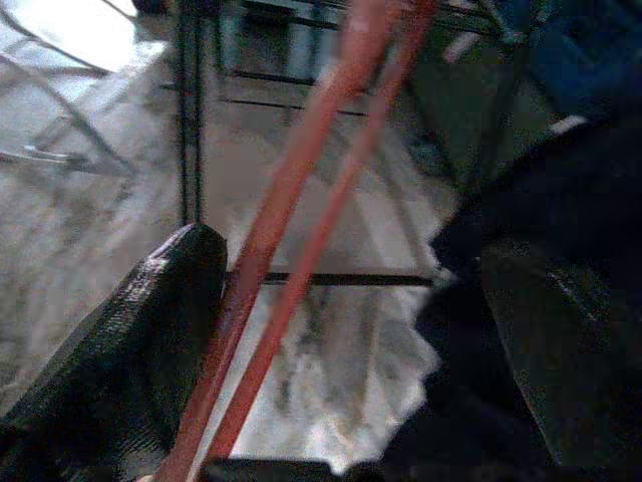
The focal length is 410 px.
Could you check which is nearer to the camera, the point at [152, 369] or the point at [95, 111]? the point at [152, 369]
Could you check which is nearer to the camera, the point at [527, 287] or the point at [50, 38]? the point at [527, 287]
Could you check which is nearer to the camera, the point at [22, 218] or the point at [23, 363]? the point at [23, 363]
